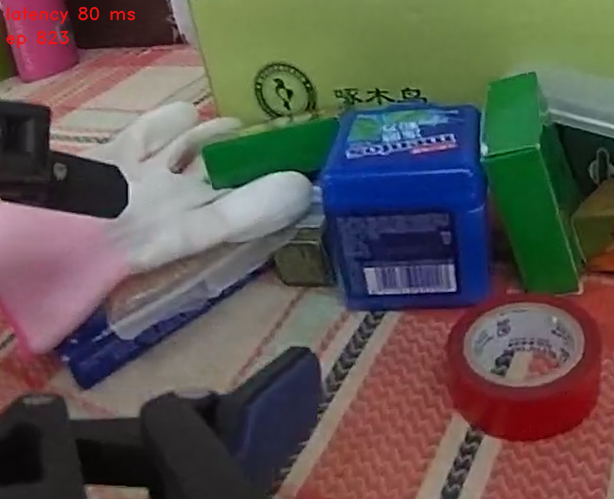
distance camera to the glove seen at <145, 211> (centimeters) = 28
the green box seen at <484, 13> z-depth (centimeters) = 28
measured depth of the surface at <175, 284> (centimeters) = 26
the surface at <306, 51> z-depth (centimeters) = 33
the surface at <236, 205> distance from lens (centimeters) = 26
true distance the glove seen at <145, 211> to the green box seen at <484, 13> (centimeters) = 16
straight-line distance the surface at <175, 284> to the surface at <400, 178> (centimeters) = 9
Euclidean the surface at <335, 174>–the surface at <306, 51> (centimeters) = 12
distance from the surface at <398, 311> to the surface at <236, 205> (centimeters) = 7
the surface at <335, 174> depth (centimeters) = 23
